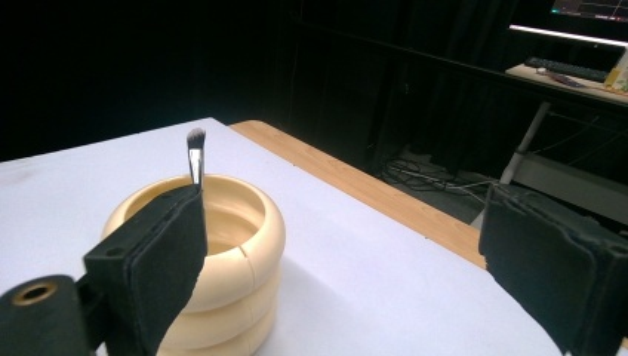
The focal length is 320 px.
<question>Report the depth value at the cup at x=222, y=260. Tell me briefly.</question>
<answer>About 6.4 in from the camera.</answer>
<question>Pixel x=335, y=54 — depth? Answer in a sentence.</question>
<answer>Its depth is about 58.6 in.</answer>
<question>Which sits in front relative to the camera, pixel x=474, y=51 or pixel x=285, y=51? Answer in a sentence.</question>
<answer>It looks like pixel x=285, y=51 is nearer.</answer>
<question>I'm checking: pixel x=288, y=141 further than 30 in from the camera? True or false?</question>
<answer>False</answer>
